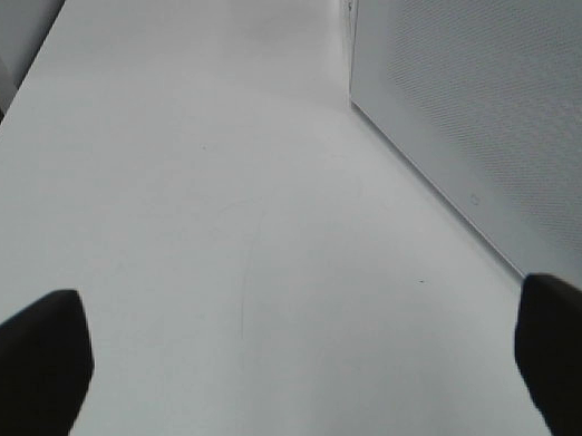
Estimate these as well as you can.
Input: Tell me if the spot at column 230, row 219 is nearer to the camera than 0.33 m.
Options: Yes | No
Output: No
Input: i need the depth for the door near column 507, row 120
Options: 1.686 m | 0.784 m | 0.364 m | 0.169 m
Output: 0.364 m
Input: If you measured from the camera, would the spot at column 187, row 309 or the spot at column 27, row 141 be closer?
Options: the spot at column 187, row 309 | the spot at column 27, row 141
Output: the spot at column 187, row 309
